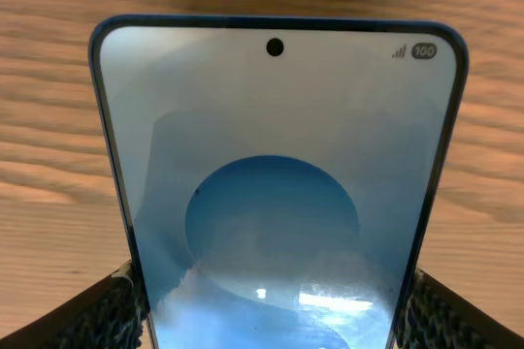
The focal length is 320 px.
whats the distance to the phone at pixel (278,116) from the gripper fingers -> Around 5.3 cm
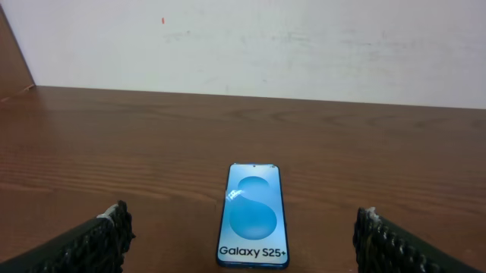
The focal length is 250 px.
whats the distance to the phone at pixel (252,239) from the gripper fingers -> Around 18.7 cm
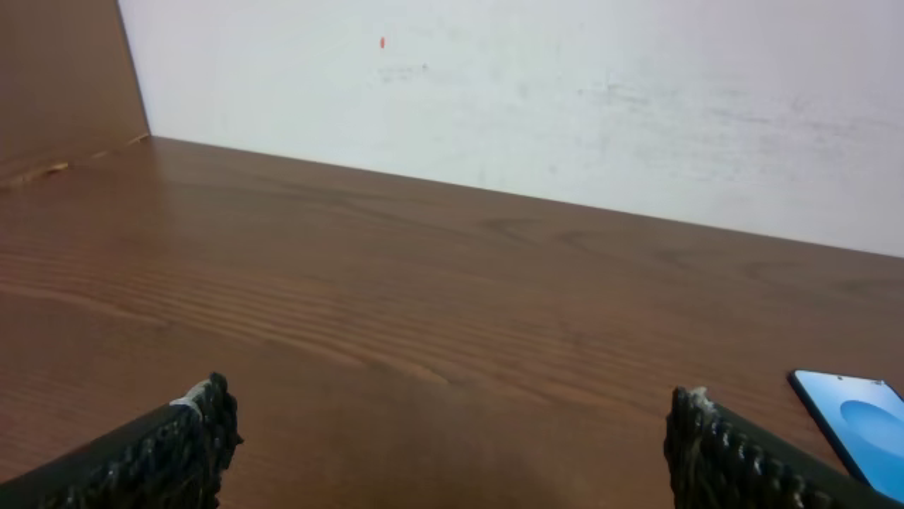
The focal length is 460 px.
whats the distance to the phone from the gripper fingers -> Around 38.2 cm
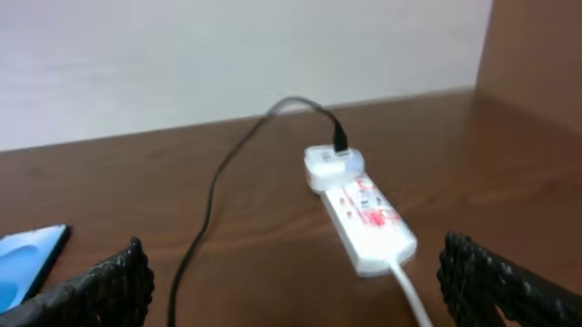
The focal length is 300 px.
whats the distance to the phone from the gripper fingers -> Around 37.7 cm
